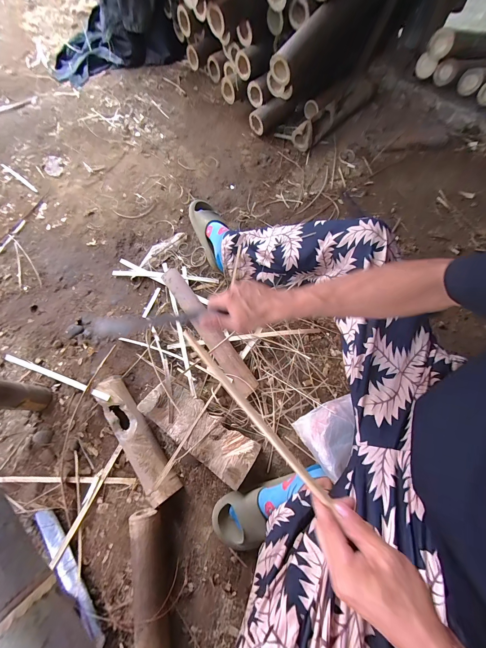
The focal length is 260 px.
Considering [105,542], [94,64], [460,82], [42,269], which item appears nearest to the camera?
[105,542]

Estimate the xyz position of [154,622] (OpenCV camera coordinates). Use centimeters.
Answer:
(-16.6, 55.7, 49.1)

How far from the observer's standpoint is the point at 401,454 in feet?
1.270

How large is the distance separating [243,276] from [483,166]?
1028 mm

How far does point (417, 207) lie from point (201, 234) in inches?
30.03

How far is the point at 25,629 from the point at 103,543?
0.363 meters

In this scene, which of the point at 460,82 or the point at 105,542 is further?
the point at 460,82

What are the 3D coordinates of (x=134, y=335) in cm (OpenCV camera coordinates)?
(-31.0, 3.2, 75.4)

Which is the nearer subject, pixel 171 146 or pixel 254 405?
pixel 254 405

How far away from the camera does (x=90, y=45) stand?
1214 millimetres

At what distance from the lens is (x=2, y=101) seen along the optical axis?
44.75 inches

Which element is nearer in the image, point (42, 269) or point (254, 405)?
point (254, 405)

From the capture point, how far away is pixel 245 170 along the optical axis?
3.230 ft

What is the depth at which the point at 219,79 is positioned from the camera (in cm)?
104.3

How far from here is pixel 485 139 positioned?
100.9 cm

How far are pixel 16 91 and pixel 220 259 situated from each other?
51.09 inches

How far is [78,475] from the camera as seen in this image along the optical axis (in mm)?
620

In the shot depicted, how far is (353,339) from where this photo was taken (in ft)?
1.601

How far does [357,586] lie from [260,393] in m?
0.453

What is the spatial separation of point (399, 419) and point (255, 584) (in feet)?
1.138

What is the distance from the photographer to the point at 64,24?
1317 mm

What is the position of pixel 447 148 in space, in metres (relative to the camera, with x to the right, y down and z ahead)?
(0.772, -0.663, 0.990)

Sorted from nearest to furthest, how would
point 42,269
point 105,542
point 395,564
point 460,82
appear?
point 395,564
point 105,542
point 42,269
point 460,82
